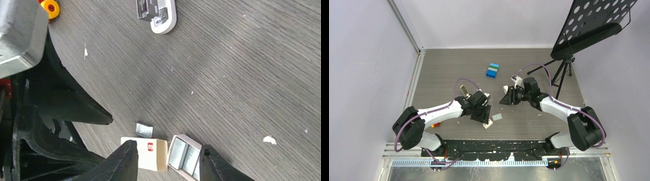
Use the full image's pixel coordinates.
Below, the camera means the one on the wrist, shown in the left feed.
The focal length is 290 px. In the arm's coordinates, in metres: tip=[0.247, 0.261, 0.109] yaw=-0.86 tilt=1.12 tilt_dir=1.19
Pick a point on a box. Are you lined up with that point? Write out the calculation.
Box: at (146, 153)
Spot straight below the gripper: (256, 141)
Offset right in the picture: about -0.111 m
Offset up in the picture: about -0.015 m
Picture right, in the arm's axes = (cos(yaw), sin(yaw)) = (cos(-0.86), sin(-0.86)) = (0.652, -0.758)
Picture up, in the arm's axes = (-sin(yaw), cos(yaw)) = (0.758, 0.652)
Move = offset right * picture right + offset up * picture up = -0.111 * (0.652, -0.758) + (-0.015) * (0.758, 0.652) = (-0.084, 0.074) m
New position = tip + move = (0.247, 0.261) + (-0.084, 0.074) = (0.163, 0.335) m
Distance to move = sqrt((-0.084)^2 + 0.074^2) = 0.112 m
Lined up (within 0.02 m)? 0.112 >= 0.02, so no
